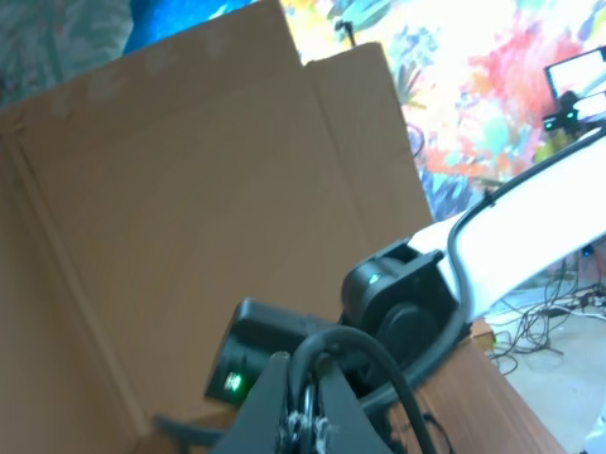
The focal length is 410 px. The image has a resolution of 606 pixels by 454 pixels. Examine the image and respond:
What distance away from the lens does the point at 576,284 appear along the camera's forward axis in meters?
2.641

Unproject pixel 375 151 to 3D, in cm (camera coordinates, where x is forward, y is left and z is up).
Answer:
(82.1, -14.6, 15.1)

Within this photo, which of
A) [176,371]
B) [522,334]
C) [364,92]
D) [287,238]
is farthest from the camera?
[522,334]

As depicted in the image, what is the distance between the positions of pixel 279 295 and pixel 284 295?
1.1 centimetres

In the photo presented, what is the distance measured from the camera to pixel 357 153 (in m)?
0.825

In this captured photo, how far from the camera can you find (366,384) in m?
0.250

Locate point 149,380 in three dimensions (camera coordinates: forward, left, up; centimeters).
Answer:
(95.5, 35.9, -35.9)

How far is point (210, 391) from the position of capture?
258mm

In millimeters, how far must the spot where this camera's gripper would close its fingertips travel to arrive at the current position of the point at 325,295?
799

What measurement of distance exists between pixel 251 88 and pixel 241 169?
0.534ft

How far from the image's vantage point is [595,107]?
221.8 centimetres

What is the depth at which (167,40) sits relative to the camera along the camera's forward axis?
0.821 metres

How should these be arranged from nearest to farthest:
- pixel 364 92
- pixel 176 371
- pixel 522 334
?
pixel 364 92 < pixel 176 371 < pixel 522 334

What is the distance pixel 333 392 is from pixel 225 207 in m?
0.816

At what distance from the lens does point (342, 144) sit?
0.825 metres

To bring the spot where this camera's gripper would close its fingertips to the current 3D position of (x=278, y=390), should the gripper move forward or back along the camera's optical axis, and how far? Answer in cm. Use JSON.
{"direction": "back", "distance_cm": 2.3}

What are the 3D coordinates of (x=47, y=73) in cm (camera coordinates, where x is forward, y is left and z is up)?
(289.2, 181.3, 108.8)

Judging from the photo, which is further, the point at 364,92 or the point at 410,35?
the point at 410,35

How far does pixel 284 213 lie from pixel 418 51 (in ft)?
6.495

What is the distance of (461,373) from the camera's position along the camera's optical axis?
793 mm

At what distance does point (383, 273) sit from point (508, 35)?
2.594 metres

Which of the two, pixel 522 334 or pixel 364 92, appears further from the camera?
pixel 522 334

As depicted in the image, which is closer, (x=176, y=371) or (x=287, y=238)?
(x=287, y=238)

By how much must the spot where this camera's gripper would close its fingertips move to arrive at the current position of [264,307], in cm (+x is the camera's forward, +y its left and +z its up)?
(19.5, 2.7, -2.3)

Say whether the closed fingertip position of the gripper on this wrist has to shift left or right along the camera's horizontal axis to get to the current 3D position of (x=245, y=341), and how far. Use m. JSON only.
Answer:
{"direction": "left", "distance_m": 0.037}

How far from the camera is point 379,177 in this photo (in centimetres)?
83.0

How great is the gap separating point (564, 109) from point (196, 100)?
228.3cm
